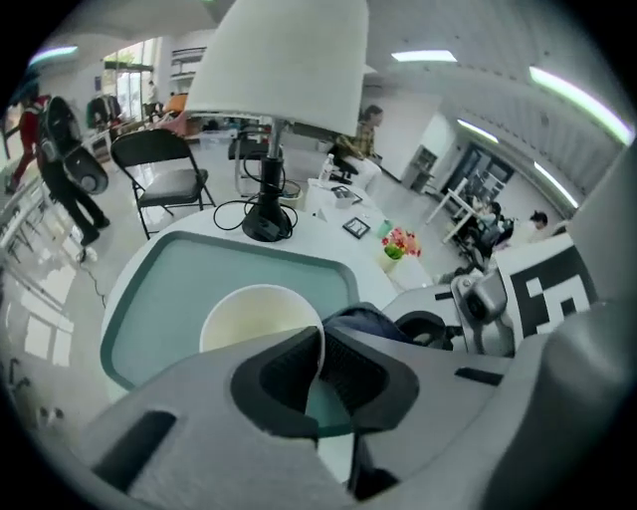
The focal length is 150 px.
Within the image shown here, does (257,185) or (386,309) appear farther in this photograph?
(257,185)

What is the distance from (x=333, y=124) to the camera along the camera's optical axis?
0.351 ft

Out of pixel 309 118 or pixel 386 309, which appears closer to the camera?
pixel 309 118

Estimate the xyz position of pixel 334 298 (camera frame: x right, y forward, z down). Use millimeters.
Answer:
(26, 227, 70)

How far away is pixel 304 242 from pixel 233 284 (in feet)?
0.470

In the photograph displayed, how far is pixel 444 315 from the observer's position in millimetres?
93

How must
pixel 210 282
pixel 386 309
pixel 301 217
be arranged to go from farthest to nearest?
pixel 301 217
pixel 210 282
pixel 386 309

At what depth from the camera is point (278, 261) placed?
0.243m

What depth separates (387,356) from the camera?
5.8 cm

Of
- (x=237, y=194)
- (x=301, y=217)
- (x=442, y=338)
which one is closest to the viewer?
(x=442, y=338)

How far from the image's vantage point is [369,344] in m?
0.073

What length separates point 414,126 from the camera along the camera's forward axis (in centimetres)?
283.8

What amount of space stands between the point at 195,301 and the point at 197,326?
0.112 ft

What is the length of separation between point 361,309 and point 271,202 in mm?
209

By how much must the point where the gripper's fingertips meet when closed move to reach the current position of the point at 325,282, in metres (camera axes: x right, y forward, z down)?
(0.004, 0.133, -0.006)

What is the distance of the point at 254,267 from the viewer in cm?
22.2

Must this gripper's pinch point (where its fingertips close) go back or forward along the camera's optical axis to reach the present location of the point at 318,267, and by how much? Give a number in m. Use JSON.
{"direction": "forward", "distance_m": 0.147}

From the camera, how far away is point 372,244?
29.78 inches

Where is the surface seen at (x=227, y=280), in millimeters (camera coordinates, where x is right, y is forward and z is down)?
(-130, 196, 39)

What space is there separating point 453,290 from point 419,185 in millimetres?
4992

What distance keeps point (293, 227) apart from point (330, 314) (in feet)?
0.571

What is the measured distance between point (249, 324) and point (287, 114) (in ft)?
0.583

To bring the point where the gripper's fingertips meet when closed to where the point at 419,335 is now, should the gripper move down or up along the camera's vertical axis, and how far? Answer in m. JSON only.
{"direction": "down", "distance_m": 0.027}

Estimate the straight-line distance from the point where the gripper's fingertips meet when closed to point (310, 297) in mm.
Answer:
109

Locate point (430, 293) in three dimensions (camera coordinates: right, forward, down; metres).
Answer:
(0.096, 0.110, 0.034)

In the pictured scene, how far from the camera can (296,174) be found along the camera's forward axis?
2.200 meters

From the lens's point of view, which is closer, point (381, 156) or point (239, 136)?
point (239, 136)
